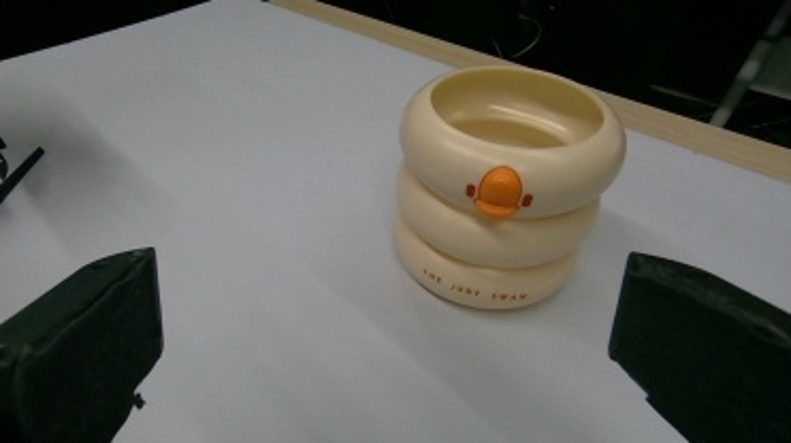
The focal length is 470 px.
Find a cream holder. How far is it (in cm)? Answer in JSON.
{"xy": [478, 124], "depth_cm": 26.1}
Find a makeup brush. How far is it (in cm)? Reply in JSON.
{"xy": [28, 160], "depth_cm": 36.8}
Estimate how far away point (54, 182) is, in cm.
34.9
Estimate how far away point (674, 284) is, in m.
0.073
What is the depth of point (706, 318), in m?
0.068
